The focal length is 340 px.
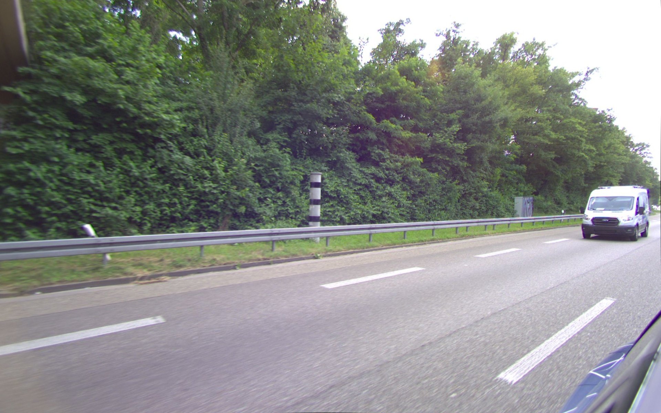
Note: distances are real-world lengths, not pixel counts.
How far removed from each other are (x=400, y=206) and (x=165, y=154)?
36.5 ft

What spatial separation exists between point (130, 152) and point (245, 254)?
4.77 metres

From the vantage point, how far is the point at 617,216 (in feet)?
49.9

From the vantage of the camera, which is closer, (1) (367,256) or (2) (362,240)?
(1) (367,256)

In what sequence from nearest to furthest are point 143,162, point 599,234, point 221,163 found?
point 143,162
point 221,163
point 599,234

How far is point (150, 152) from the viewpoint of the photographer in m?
10.1

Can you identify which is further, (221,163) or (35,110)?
(221,163)

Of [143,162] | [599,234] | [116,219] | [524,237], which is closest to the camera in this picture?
[116,219]

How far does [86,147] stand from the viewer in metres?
9.69

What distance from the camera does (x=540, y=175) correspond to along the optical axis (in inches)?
1405

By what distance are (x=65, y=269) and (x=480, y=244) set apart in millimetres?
12767

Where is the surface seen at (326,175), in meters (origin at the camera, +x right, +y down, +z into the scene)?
(0.01, -1.13, 14.54)

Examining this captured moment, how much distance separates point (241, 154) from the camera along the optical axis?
12.3 metres

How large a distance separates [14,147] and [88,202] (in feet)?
6.47

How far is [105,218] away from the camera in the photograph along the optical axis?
8.73 meters

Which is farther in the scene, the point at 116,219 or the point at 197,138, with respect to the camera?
the point at 197,138

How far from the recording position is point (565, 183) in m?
39.3

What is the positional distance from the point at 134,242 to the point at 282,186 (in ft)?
22.1

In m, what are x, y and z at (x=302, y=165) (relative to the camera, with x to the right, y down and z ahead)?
(-1.01, -1.54, 14.59)

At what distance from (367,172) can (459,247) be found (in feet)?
18.9

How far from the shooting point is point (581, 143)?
28.9 meters

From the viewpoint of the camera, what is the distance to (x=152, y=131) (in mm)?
10299

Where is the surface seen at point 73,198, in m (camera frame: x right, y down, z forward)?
(-6.34, -0.09, 8.58)
